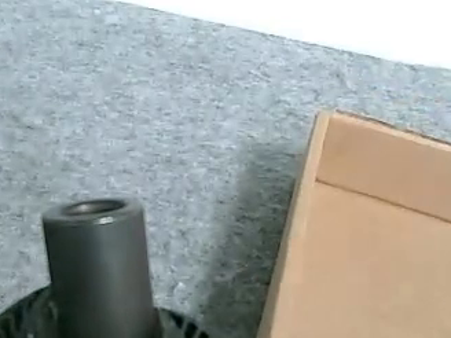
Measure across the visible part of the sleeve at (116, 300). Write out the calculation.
True size ≈ 1.7 cm
Endpoints: (56, 308), (152, 296)
Apparent size = √((152 - 56)² + (308 - 296)²) = 97 px
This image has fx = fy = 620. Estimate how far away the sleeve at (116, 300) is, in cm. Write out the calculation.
Distance from the camera = focal length · true size / apparent size = 620 · 1.7 / 97 = 10.9 cm
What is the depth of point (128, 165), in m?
0.311
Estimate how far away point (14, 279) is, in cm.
24.8
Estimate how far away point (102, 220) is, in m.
0.102
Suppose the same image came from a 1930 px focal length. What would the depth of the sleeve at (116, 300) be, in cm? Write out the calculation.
Distance from the camera = focal length · true size / apparent size = 1930 · 1.7 / 97 = 33.8 cm
